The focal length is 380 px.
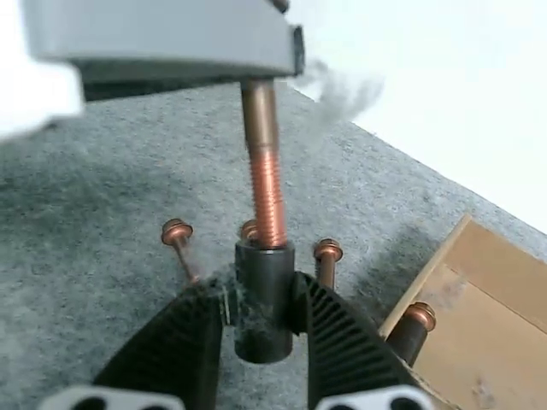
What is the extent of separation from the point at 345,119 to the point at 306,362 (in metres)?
0.371

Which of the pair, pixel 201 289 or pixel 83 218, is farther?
pixel 83 218

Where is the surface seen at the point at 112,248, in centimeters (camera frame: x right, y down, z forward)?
(-10.6, 2.6, 23.9)

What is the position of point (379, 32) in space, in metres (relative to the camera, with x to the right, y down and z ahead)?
(0.112, -0.204, 0.456)

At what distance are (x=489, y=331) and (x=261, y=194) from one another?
0.821 feet

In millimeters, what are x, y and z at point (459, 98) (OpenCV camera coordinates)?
(197, -120, 435)

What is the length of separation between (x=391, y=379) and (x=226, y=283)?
0.173 feet

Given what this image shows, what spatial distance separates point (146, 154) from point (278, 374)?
8.33 inches

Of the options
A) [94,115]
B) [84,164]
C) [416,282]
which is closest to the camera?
[416,282]

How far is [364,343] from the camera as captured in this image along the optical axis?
91mm

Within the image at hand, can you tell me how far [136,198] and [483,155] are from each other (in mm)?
377

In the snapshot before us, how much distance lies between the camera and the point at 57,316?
196 mm

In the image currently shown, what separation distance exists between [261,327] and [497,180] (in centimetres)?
42.3

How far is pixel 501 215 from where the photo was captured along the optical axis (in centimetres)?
43.7

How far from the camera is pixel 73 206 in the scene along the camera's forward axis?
0.255 metres

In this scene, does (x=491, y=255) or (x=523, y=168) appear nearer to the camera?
(x=491, y=255)

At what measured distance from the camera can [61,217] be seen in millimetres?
245

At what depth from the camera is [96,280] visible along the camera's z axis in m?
0.218

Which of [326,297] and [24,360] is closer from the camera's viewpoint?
[326,297]

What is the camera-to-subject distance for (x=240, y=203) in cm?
31.4

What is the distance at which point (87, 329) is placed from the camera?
196 millimetres

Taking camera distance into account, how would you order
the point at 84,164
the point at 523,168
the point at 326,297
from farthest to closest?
the point at 523,168, the point at 84,164, the point at 326,297

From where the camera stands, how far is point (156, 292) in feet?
0.736
